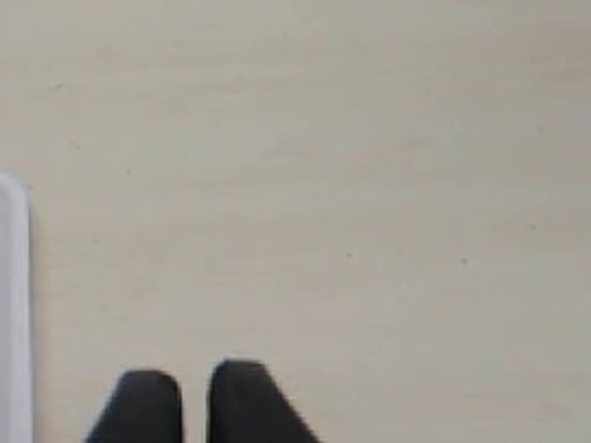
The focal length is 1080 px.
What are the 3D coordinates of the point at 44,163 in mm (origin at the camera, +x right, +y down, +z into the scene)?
(-118, -27, 499)

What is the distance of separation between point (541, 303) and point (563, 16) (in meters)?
0.271

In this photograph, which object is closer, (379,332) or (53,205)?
(379,332)

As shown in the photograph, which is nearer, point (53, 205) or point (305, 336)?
point (305, 336)

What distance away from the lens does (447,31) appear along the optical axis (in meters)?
0.640

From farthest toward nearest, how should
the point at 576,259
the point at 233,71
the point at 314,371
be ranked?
the point at 233,71 > the point at 576,259 > the point at 314,371

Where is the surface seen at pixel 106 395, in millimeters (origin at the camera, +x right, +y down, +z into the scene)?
(-67, 62, 382)

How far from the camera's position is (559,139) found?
0.549 metres

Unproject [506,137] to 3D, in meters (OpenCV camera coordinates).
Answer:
(0.102, -0.041, 0.547)

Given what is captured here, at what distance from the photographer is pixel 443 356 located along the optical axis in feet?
1.364

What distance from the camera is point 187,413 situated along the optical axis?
0.379m

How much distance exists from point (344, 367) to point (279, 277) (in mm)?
55

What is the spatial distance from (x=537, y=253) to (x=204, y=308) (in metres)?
0.145

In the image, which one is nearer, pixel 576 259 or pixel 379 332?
pixel 379 332

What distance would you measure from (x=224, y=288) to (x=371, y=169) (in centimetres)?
11.4

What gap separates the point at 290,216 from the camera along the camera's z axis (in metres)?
0.480

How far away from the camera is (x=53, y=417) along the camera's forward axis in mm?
372

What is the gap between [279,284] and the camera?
0.441 meters

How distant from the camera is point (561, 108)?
57.5cm

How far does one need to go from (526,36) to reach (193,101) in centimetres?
20.6

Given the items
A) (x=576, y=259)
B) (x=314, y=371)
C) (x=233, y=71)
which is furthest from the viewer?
(x=233, y=71)

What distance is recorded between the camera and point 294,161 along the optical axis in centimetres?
51.6

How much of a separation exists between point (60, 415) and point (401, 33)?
1.133 ft
